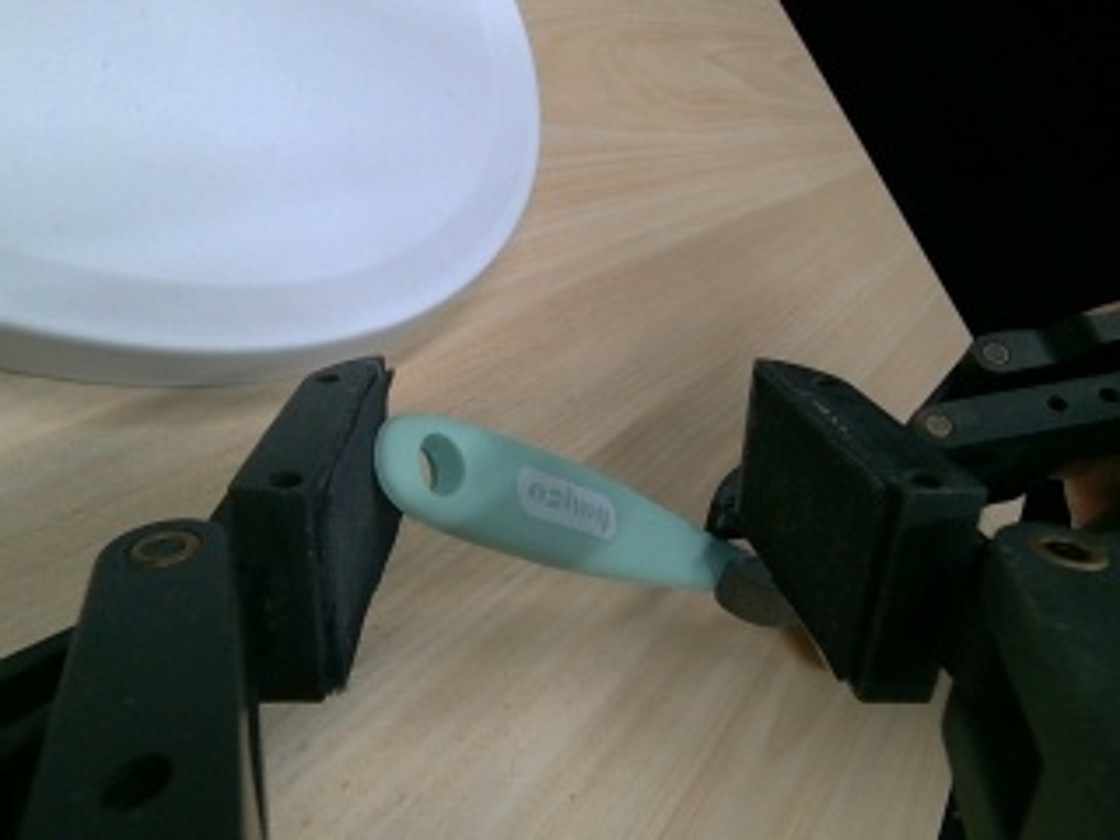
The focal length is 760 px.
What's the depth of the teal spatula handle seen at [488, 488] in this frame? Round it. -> 9 cm
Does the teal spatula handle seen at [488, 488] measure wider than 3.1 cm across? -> No
